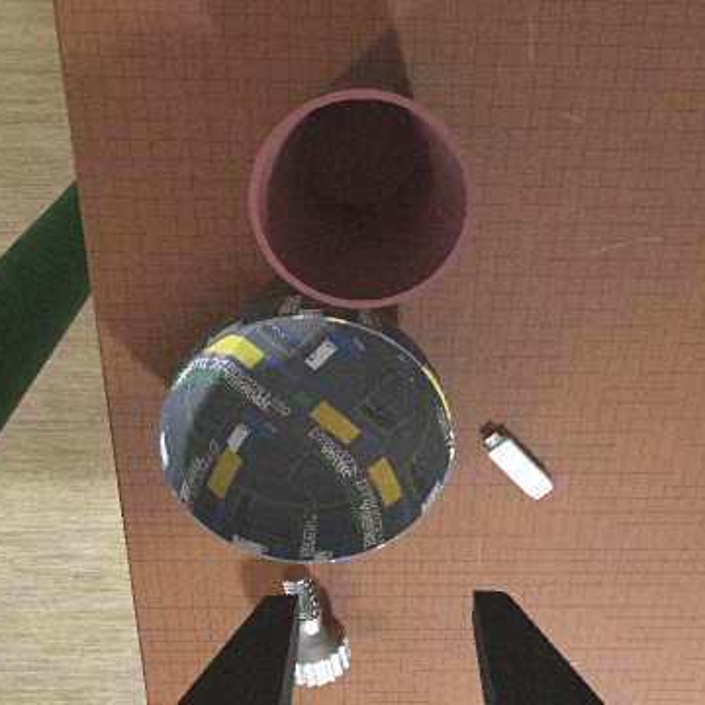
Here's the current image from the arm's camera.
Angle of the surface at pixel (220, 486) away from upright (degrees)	19
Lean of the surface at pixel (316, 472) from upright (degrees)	45
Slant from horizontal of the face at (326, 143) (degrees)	0
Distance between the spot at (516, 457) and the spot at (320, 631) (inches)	5.8
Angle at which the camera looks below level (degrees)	63
